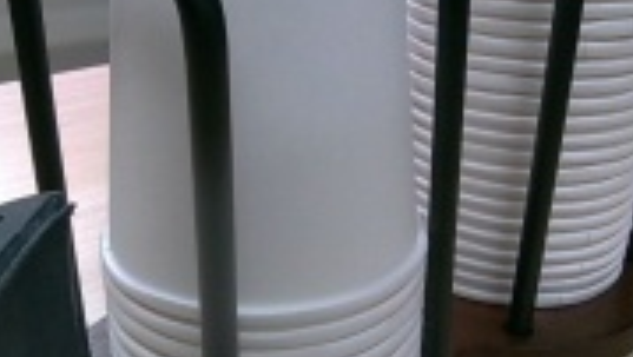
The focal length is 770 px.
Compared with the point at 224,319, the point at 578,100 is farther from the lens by seven centimetres.
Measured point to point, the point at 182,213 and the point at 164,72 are three centimetres apart.
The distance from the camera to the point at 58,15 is one hundred sixty-six centimetres.
